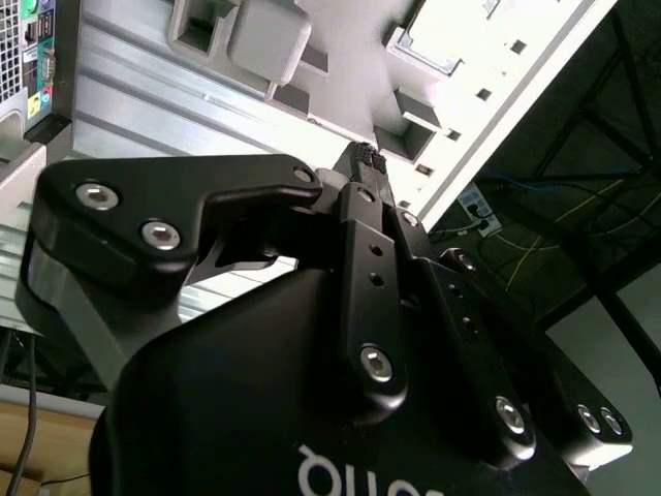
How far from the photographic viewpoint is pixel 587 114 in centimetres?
116.8

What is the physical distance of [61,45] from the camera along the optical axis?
28.3 cm

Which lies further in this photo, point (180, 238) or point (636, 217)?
point (636, 217)

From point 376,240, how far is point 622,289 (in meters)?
1.423

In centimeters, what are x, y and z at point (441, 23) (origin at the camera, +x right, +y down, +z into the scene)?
(7.6, -15.1, 27.4)

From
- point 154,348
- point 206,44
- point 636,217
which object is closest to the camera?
point 154,348

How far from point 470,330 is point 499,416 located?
2.4 cm

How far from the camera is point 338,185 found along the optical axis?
0.141 metres

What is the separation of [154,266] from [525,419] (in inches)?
2.92

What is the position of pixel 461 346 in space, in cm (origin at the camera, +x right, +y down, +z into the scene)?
(2.8, 2.1, 8.6)

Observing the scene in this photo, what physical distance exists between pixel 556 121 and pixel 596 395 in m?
1.318

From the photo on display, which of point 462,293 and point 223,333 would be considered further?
point 462,293

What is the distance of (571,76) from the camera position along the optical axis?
111.6 cm

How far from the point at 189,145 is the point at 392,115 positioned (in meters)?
0.175

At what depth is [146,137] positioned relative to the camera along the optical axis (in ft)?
1.145

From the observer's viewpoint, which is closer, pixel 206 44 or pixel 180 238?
pixel 180 238

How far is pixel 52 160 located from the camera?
0.309m

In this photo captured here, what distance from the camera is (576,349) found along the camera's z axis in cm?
163.3

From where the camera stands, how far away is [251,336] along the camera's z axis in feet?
0.236

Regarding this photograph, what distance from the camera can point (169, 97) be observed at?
0.327m

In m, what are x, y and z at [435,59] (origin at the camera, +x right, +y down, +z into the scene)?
(0.077, -0.134, 0.292)

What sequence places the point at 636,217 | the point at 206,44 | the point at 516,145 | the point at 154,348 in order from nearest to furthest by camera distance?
the point at 154,348 → the point at 206,44 → the point at 516,145 → the point at 636,217

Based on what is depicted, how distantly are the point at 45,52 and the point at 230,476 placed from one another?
0.329 meters
